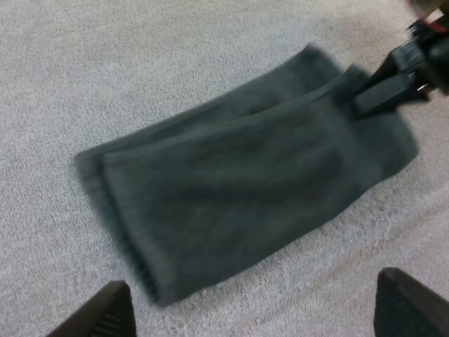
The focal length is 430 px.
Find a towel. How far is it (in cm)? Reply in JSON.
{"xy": [245, 190], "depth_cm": 37.2}
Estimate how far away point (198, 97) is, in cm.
40.8
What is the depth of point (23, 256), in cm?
30.2
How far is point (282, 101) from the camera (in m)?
0.430
